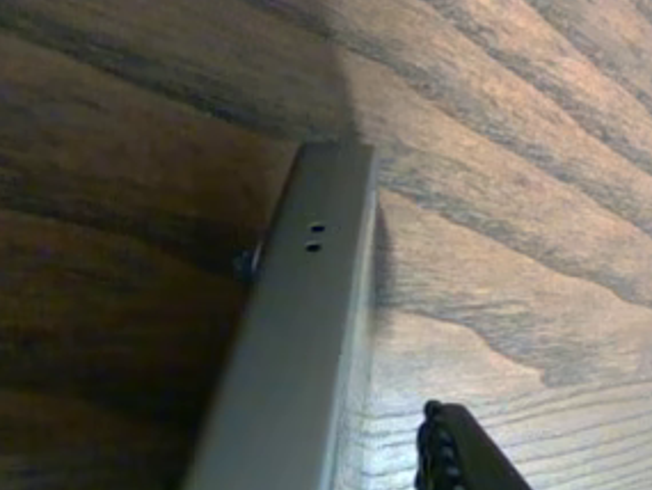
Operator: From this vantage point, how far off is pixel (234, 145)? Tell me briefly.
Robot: Its depth is about 8.0 cm.
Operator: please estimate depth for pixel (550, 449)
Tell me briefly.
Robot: Depth: 16.4 cm.
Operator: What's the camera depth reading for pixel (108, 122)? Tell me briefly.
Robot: The depth is 7.0 cm.
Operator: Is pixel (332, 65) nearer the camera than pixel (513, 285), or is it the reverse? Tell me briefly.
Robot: Pixel (332, 65) is nearer the lens.
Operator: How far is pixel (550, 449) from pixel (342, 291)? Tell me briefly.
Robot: About 11.3 cm apart.
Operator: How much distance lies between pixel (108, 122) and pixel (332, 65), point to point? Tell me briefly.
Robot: approx 2.7 cm
